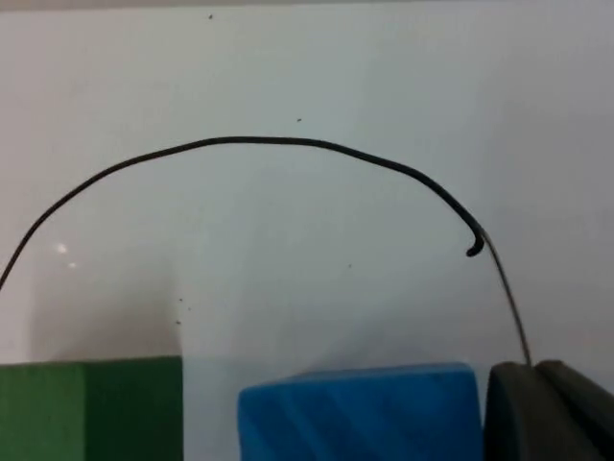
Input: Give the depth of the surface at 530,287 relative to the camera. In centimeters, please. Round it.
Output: around 16 cm
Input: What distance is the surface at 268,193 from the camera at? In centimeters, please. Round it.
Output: around 19 cm
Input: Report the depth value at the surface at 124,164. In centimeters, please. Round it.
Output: around 20 cm
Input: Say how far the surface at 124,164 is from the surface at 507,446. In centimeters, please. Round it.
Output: around 15 cm
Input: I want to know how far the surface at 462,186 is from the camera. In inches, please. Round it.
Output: around 7 in
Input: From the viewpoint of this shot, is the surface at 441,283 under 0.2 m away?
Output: yes
